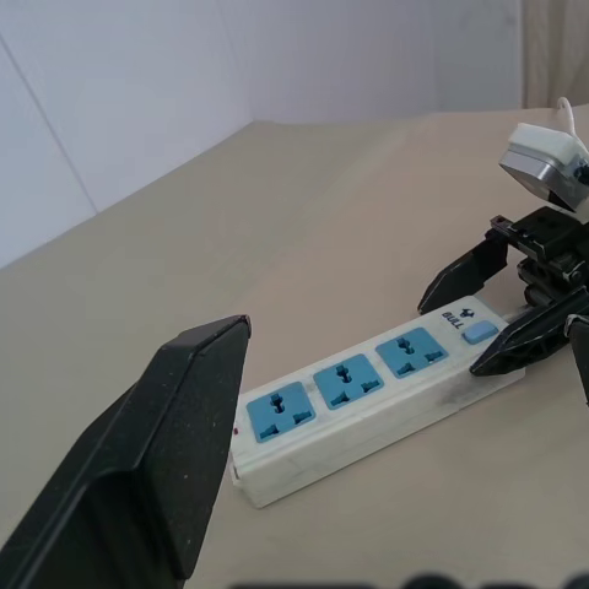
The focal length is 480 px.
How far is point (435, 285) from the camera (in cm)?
33.7
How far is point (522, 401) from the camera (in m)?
0.279
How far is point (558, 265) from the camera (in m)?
0.282
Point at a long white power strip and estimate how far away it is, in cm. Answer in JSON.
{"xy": [334, 411], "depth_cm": 25.5}
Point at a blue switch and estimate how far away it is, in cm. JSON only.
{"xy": [481, 330], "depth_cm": 28.4}
